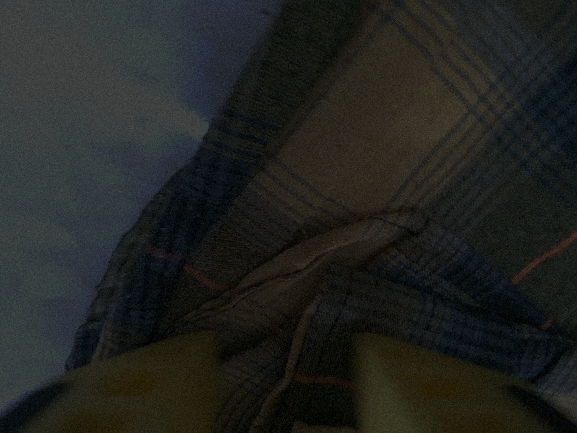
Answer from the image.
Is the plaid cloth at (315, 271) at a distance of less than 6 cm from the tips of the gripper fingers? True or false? True.
